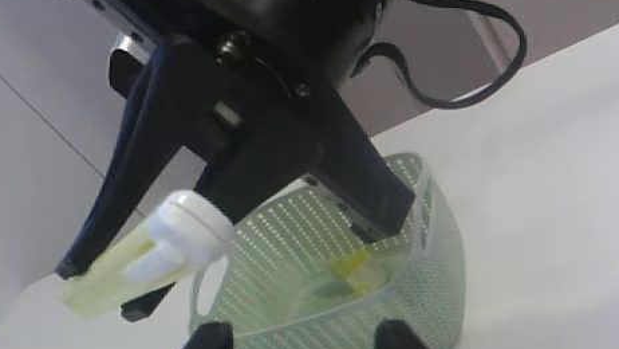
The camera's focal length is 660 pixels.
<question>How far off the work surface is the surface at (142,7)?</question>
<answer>Approximately 31.9 centimetres</answer>
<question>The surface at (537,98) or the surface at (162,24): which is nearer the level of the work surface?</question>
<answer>The surface at (537,98)</answer>
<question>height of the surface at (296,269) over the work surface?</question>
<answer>Approximately 1.9 centimetres</answer>
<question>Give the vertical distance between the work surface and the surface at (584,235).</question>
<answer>Approximately 0.0 centimetres</answer>
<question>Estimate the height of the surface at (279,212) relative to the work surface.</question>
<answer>Approximately 7.6 centimetres</answer>
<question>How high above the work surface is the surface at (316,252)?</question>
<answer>Approximately 2.5 centimetres</answer>
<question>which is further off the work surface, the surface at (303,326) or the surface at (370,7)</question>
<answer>The surface at (370,7)</answer>
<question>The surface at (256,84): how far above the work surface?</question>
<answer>Approximately 27.6 centimetres</answer>
